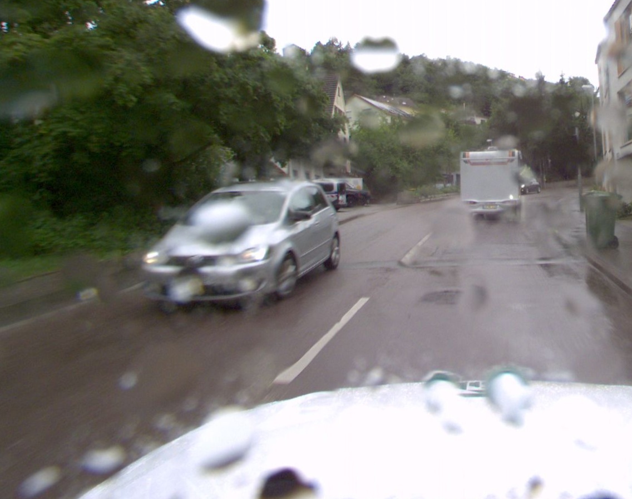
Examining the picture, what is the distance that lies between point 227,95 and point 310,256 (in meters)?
6.14

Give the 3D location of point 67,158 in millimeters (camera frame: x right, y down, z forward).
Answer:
(-5085, -2062, 13581)

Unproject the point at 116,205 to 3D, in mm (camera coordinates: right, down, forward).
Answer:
(-5184, -1335, 17222)

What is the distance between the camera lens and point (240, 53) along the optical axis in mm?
13916

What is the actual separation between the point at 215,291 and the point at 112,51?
25.7 feet

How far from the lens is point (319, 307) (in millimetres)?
7177

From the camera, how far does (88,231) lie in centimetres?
1379

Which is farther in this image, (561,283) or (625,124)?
(625,124)

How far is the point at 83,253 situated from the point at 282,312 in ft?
23.6

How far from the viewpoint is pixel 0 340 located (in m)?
6.81

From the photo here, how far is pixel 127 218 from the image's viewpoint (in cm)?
1462

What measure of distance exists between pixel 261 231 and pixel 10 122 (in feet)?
41.7

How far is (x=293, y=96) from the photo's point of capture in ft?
57.8

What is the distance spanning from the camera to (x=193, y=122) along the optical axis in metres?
13.2

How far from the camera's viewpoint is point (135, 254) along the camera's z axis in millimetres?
12884

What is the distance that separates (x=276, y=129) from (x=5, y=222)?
22.1 ft

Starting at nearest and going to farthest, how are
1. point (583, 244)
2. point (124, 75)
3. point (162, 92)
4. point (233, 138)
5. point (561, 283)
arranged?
point (561, 283), point (583, 244), point (124, 75), point (162, 92), point (233, 138)

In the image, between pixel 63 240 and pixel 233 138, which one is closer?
pixel 63 240

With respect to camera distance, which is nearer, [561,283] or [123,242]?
[561,283]

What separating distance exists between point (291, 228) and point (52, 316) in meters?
2.87

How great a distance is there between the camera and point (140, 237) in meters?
14.1

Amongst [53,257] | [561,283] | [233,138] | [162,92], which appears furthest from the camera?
[233,138]

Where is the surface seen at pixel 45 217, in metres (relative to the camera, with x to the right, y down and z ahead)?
(-5.57, -0.83, 14.04)
